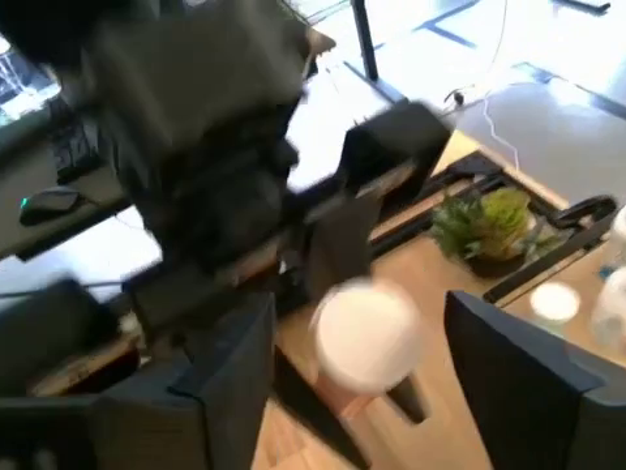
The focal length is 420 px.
Prompt: Looking at the image, how far left or right of the fingertips is the small green plant at [484, 229]? Measure in cm.
Response: right by 16.3 centimetres

Prompt: If the end effector wanted to touch the white cap at [386, 319], how should it shift along each of its own axes? Measure in cm.
Response: right by 0.4 centimetres, down by 0.0 centimetres, back by 0.5 centimetres

Prompt: Robot self-check: advance 15 centimetres in gripper direction; still short of the small green plant at [484, 229]?
Response: yes

